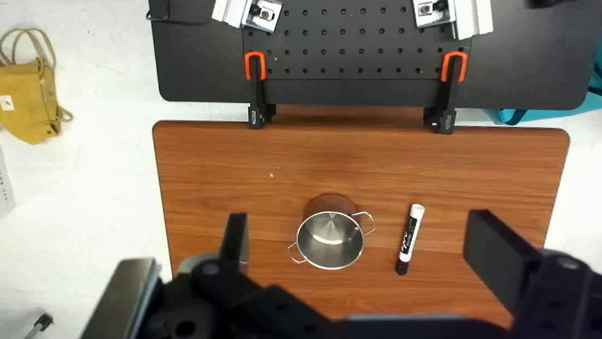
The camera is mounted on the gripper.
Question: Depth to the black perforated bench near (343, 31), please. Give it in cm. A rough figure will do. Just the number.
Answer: 55

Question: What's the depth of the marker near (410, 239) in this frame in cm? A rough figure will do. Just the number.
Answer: 63

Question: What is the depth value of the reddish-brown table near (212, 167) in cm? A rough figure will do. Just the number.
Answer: 64

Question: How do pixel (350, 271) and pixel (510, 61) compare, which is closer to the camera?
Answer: pixel (510, 61)

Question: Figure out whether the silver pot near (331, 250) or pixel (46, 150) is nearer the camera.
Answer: silver pot near (331, 250)

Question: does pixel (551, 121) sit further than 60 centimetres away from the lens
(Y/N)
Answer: Y.

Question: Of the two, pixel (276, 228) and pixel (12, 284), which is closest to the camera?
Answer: pixel (276, 228)

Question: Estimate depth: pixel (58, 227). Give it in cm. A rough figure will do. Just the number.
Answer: 167

